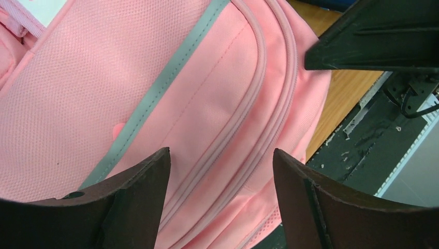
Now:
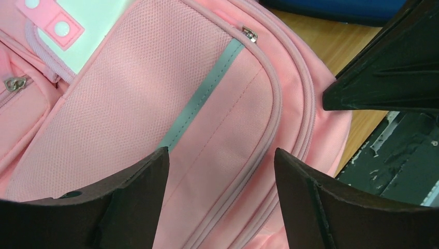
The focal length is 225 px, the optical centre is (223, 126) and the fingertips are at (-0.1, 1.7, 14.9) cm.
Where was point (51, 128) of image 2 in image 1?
[18, 85]
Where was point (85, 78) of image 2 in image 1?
[57, 31]
